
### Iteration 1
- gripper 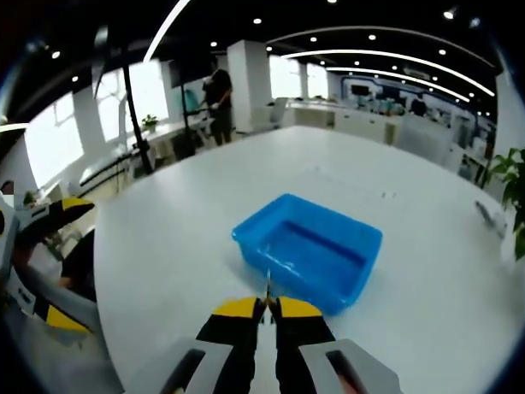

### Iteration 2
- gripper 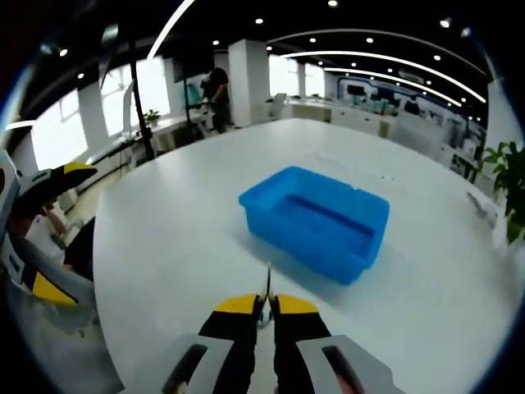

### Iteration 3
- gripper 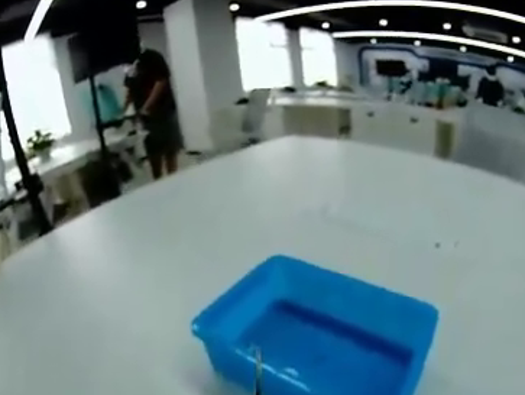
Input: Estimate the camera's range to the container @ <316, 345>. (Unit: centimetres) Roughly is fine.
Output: 25 centimeters
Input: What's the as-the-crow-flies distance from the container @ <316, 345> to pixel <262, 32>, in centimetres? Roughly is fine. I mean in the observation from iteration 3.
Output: 495 centimeters
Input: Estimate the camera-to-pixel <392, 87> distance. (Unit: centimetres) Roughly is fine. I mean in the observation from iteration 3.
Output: 413 centimeters
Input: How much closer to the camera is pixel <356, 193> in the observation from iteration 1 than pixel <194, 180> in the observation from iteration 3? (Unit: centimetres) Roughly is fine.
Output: 38 centimeters
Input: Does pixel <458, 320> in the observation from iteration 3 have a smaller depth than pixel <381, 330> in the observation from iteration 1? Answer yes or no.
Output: no
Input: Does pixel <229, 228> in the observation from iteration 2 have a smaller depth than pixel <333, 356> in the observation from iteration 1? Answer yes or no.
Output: no
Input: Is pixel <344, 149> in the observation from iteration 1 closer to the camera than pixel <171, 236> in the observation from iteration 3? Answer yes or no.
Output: no
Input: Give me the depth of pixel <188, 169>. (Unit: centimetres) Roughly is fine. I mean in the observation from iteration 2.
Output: 43 centimeters
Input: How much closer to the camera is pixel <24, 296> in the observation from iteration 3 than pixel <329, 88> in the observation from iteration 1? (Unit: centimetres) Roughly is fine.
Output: 426 centimeters
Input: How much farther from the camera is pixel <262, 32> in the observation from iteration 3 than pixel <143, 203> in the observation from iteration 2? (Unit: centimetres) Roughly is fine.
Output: 403 centimeters
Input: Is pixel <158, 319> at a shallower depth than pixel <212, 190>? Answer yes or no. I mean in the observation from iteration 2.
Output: yes
